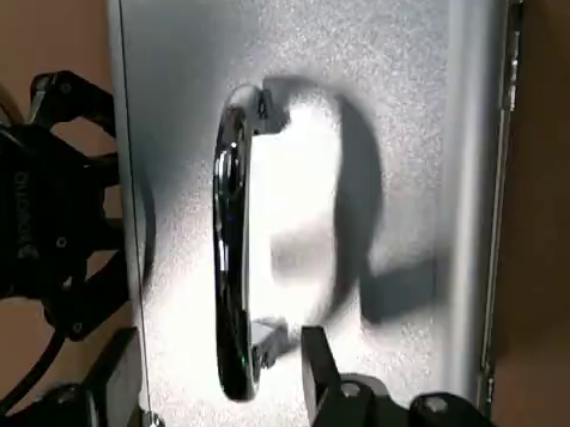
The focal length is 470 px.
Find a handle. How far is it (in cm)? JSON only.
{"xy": [248, 113], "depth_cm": 14.8}
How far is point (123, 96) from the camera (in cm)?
20.3
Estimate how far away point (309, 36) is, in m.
0.158
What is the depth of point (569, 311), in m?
0.268
